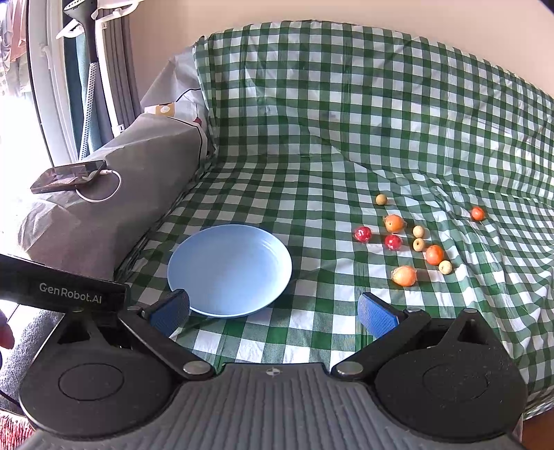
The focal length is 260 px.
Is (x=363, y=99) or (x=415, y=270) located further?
(x=363, y=99)

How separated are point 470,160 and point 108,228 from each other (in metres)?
0.92

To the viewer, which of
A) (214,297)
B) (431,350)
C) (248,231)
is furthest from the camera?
(248,231)

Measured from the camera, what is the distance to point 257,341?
324mm

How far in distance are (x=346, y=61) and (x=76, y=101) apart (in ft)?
3.10

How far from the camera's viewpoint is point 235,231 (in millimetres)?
465

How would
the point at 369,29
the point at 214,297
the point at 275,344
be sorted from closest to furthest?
1. the point at 275,344
2. the point at 214,297
3. the point at 369,29

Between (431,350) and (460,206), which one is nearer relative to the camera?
(431,350)

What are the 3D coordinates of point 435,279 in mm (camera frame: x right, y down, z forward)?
(289, 86, 396)

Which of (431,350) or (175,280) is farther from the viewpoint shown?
(175,280)

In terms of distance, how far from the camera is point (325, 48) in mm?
572

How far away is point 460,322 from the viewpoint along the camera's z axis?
0.07 m

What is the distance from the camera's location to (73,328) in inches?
2.53

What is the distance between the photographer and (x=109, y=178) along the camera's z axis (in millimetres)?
364

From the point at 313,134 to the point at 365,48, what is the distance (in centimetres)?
30.5

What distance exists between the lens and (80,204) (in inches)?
12.58

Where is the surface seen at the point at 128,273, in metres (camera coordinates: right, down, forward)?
(-0.251, 0.072, 0.394)

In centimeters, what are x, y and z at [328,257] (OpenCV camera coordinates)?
(9.4, 4.5, 44.5)

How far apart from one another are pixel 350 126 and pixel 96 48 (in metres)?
0.85

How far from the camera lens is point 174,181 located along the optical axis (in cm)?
53.8

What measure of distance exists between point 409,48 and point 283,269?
0.70m

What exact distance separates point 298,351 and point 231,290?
0.446 feet

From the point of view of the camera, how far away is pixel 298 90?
2.098 ft
